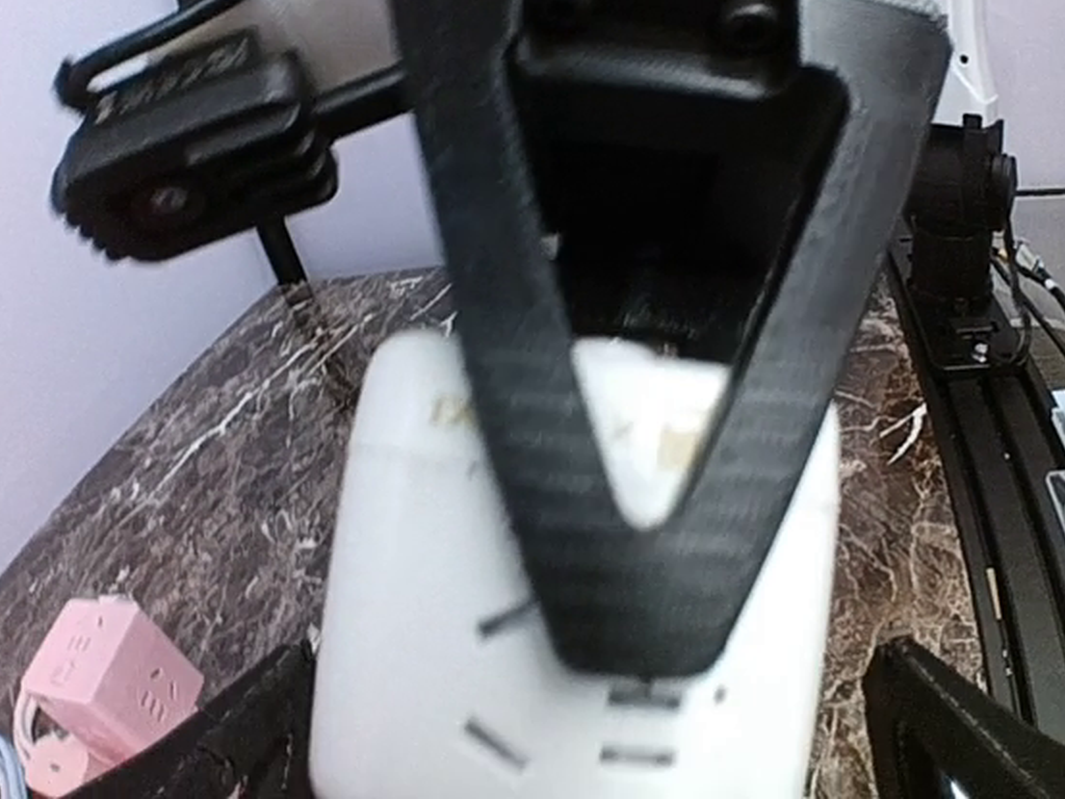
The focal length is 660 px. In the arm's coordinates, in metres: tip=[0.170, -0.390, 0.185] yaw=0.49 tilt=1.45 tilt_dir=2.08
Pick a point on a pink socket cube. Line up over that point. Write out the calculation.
Pink socket cube: pixel (116, 684)
Where the gripper would land: (602, 690)
Gap right in the picture ≈ -0.230 m
Gap up in the picture ≈ 0.050 m
Picture right, in the arm's axes = (cos(yaw), sin(yaw)) = (cos(0.49), sin(0.49)) = (0.882, 0.471)
Picture up, in the arm's axes = (-sin(yaw), cos(yaw)) = (-0.471, 0.882)
Move = gap right × picture right + gap up × picture up = -0.230 × (0.882, 0.471) + 0.050 × (-0.471, 0.882) = (-0.226, -0.064) m
Target = tip + move = (0.170, -0.390) + (-0.226, -0.064) = (-0.056, -0.454) m
Length of the move = √((-0.226)² + (-0.064)²) = 0.235 m
Lined up before moving (within 0.02 m)? 0.235 ≥ 0.02, so no
